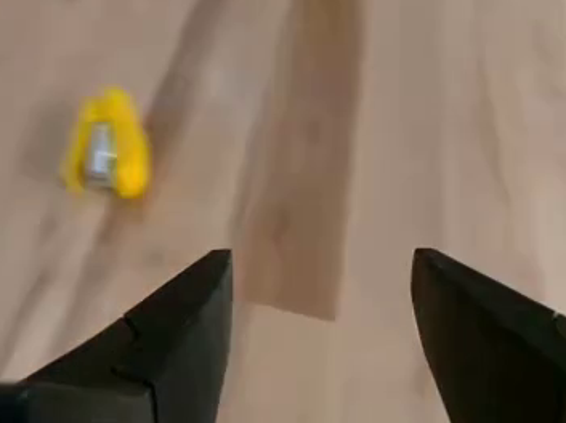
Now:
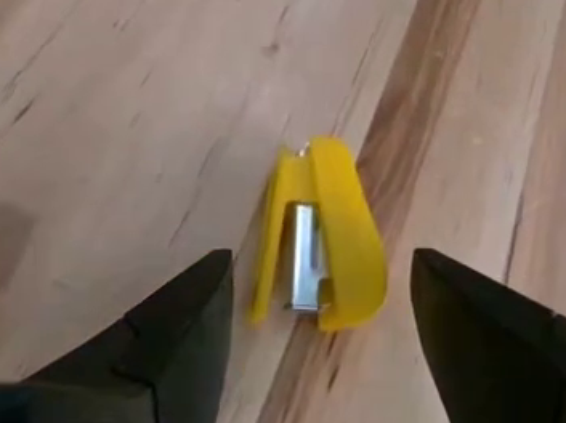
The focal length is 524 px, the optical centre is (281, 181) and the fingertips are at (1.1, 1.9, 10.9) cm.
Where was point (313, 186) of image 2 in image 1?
[107, 111]
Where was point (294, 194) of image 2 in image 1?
[93, 117]
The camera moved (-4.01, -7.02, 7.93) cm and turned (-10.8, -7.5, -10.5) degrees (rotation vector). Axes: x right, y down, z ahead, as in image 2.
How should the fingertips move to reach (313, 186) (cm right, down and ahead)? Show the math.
Same point in image 1: (107, 111)
Lens distortion: small
Corrected for the turn = (107, 111) rotated by (10.8, 7.5, 10.5) degrees = (198, -14)
Shift in y = -14 − 186 = -200 px
Pixels from centre = -14 − 181 = -195 px
Depth = (focal length × move down − pixels from centre × move ahead) ÷ shift = (524 × (-7.02) − (-195) × 7.93) ÷ (-200) = (-3678.48 − (-1546.35)) ÷ (-200) = -2132.13 ÷ (-200) = 10.7 cm
Right of the camera = (x − centre x) × depth ÷ focal length = (313 − 281) × 10.7 ÷ 524 = 0.7 cm
Down from the camera = (y − centre y) × depth ÷ focal length = (186 − 181) × 10.7 ÷ 524 = 0.1 cm
Offset = (right, down, depth) − fingertips = (0.7, 0.1, 10.7) − (1.1, 1.9, 10.9) = (-0.4, -1.8, -0.2) cm
Between the fingers? maybe
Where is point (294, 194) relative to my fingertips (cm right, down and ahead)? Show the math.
Same point in image 1: (93, 117)
Lens distortion: small
Corrected for the turn = (93, 117) rotated by (10.8, 7.5, 10.5) degrees = (184, -10)
Shift in y = -10 − 194 = -204 px
Pixels from centre = -10 − 181 = -191 px
Depth = (focal length × move down − pixels from centre × move ahead) ÷ shift = (524 × (-7.02) − (-191) × 7.93) ÷ (-204) = (-3678.48 − (-1514.63)) ÷ (-204) = -2163.85 ÷ (-204) = 10.6 cm
Right of the camera = (x − centre x) × depth ÷ focal length = (294 − 281) × 10.6 ÷ 524 = 0.3 cm
Down from the camera = (y − centre y) × depth ÷ focal length = (194 − 181) × 10.6 ÷ 524 = 0.3 cm
Offset = (right, down, depth) − fingertips = (0.3, 0.3, 10.6) − (1.1, 1.9, 10.9) = (-0.8, -1.6, -0.3) cm
Between the fingers? maybe
